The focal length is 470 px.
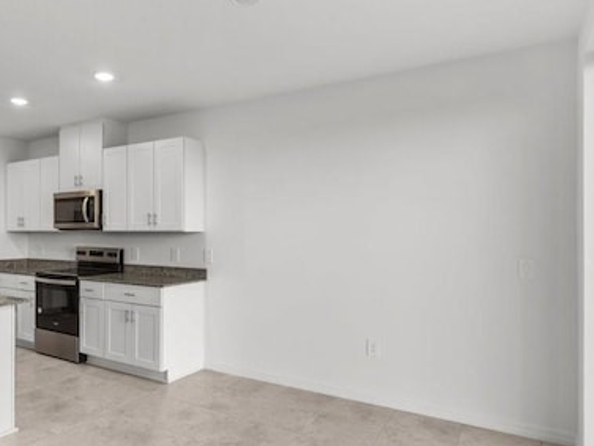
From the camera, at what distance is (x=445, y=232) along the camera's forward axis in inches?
137

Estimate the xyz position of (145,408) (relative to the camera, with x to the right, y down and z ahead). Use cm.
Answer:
(-112, 137, 331)

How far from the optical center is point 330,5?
2.52m

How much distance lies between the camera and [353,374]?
12.3 feet

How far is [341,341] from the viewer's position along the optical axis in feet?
12.4

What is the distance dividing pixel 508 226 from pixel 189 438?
2.46 m

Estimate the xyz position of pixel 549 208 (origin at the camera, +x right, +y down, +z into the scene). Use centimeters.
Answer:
(153, -8, 320)

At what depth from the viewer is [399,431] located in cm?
320

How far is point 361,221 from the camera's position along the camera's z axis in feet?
12.2

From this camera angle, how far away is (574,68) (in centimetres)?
316

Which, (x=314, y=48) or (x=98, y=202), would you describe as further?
(x=98, y=202)

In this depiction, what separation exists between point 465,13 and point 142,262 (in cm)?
356

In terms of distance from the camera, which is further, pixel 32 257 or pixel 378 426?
pixel 32 257

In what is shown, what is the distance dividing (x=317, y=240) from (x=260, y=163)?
86 cm

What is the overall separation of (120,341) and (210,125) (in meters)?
2.17

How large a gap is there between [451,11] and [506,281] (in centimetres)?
171

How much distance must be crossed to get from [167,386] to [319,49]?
288 centimetres

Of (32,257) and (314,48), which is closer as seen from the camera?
(314,48)

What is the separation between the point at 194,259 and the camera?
4.44m

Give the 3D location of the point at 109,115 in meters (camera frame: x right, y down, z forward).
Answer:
(-1.90, -1.08, 4.53)

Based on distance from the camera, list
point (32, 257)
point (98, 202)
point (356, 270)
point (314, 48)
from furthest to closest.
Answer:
point (32, 257), point (98, 202), point (356, 270), point (314, 48)

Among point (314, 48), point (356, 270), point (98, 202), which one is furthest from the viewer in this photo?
point (98, 202)

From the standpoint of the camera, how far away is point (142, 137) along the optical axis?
476 cm
